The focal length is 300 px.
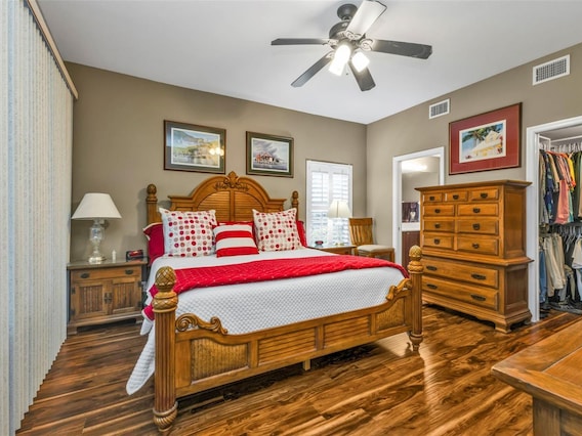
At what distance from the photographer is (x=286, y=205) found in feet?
14.7

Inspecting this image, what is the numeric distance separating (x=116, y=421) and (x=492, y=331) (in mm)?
3189

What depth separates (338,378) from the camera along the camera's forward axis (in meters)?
2.10

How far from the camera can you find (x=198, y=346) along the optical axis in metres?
1.74

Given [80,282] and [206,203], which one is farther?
[206,203]

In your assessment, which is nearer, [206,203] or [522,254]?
[522,254]

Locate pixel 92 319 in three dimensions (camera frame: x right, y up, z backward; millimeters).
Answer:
(-1922, -991, -2930)

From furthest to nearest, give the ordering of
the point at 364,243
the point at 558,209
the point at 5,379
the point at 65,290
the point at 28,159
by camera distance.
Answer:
the point at 364,243 > the point at 558,209 > the point at 65,290 > the point at 28,159 > the point at 5,379

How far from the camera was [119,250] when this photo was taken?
11.3ft

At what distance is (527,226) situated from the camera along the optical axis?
3.11 metres

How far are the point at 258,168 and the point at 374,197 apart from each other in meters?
2.08

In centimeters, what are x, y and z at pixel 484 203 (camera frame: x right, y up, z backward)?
(199, 15, -301)

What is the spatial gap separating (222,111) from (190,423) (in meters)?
3.48

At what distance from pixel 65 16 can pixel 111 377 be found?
9.36ft

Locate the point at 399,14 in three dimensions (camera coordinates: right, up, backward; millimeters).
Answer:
(859, 1612, -2342)

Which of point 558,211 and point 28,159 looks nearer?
point 28,159

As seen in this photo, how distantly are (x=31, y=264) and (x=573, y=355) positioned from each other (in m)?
2.55

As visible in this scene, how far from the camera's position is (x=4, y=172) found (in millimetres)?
1474

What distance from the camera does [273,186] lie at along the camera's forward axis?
4378 mm

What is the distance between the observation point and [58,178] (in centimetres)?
248

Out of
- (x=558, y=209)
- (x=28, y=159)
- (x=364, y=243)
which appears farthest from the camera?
(x=364, y=243)

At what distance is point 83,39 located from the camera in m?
2.77

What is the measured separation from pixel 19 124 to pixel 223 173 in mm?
2430
